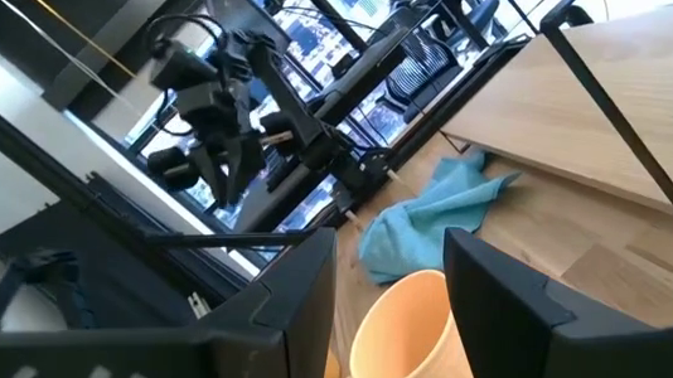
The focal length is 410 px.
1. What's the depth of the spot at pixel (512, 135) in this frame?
0.427 meters
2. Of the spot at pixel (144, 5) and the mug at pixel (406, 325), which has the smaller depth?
The mug at pixel (406, 325)
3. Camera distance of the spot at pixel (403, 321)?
0.292 meters
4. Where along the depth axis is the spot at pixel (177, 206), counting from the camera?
3.527 meters
